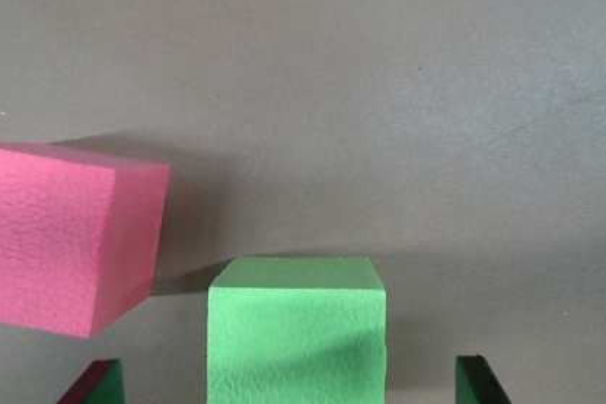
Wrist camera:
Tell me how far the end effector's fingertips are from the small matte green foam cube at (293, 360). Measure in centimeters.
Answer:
2.8cm
